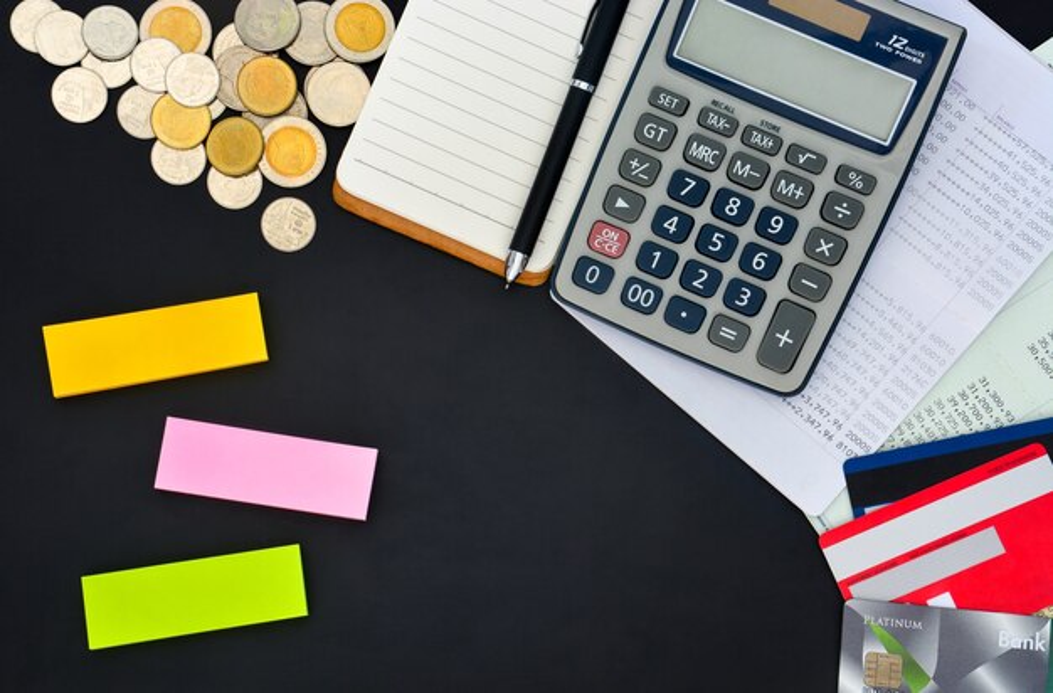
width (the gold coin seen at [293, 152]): 2.5 cm.
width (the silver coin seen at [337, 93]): 2.3 cm.
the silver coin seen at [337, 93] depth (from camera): 58.1 cm.
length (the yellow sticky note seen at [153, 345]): 7.6 cm.
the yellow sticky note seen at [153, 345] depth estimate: 57.1 cm.
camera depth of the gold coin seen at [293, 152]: 58.0 cm.
